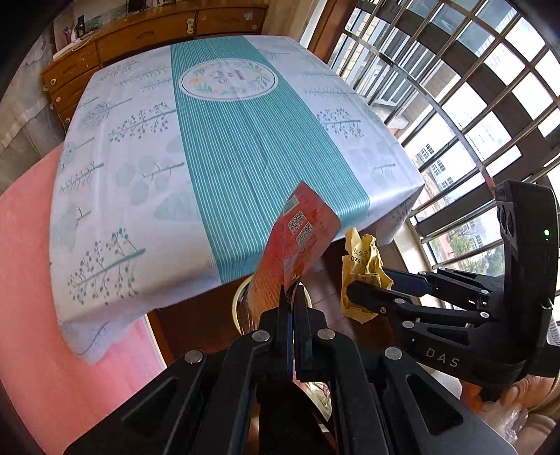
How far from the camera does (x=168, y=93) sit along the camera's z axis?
281mm

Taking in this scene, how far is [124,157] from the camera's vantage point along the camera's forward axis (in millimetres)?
224

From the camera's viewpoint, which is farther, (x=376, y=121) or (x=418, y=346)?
(x=376, y=121)

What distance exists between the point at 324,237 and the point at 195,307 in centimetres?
79.7

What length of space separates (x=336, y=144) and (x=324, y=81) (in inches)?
9.09

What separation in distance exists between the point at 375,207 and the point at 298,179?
0.131 metres

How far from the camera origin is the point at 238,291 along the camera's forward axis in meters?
0.626

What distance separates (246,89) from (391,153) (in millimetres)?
297

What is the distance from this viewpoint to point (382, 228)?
511mm

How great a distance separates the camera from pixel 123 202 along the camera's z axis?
20.6 cm

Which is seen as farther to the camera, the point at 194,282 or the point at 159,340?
the point at 159,340

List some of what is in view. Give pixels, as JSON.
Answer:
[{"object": "wooden dresser", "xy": [147, 31]}]

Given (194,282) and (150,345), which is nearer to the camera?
(194,282)

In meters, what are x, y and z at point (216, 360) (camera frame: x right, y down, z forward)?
(-0.027, 0.046, 0.069)

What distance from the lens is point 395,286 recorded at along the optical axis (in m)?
0.167

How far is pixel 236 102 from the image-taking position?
0.304m

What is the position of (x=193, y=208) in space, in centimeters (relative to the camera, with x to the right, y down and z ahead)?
(-10.7, -3.6, 22.7)

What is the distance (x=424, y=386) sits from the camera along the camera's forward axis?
1.85 inches
